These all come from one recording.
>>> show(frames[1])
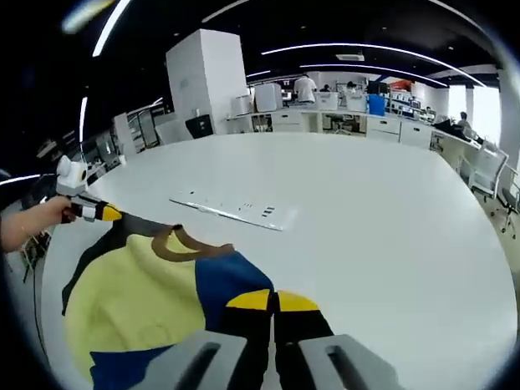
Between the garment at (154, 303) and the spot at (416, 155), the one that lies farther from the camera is the spot at (416, 155).
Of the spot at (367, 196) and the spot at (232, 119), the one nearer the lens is the spot at (367, 196).
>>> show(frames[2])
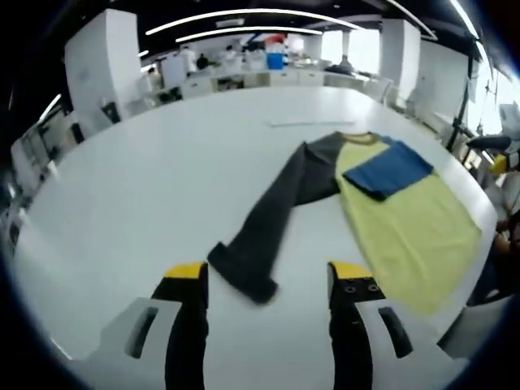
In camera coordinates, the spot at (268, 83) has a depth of 205 centimeters.
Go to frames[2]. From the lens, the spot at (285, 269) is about 18 centimeters away.
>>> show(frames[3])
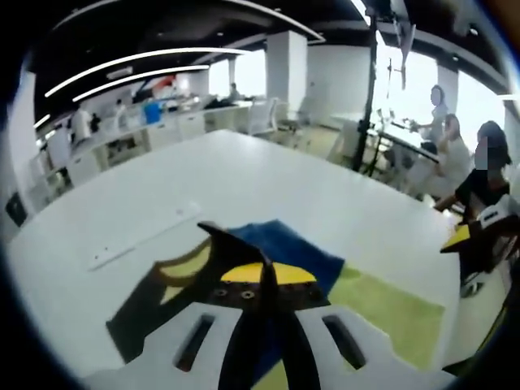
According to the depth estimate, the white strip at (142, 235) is 27 centimeters from the camera.
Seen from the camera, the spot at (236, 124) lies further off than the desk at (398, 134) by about 223 centimeters.
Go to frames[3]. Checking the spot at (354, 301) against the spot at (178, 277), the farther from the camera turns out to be the spot at (178, 277).
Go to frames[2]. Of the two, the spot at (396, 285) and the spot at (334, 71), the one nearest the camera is the spot at (396, 285).
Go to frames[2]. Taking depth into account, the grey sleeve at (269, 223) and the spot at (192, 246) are 10 centimeters apart.
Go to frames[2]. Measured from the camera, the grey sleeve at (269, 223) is 22 centimeters away.
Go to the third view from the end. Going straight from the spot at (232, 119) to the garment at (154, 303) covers 265 centimeters.
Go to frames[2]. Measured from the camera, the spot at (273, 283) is 16 centimeters away.
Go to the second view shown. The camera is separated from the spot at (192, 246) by 20 centimeters.
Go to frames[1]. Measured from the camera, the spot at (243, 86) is 280 centimeters away.
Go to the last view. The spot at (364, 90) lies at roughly 315 centimeters from the camera.
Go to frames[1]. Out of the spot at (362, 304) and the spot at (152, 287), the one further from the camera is the spot at (152, 287).
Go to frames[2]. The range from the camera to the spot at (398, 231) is 20 centimeters.
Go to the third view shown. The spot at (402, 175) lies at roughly 142 centimeters from the camera.
